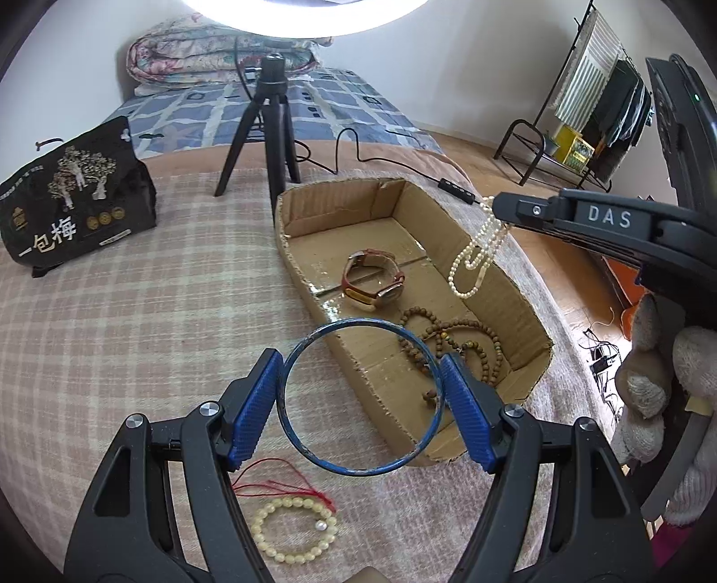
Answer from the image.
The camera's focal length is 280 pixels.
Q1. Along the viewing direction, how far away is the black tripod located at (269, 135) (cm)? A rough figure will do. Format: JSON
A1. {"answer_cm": 23}

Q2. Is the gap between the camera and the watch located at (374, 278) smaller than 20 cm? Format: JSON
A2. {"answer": false}

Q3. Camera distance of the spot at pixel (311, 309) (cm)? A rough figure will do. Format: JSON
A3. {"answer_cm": 22}

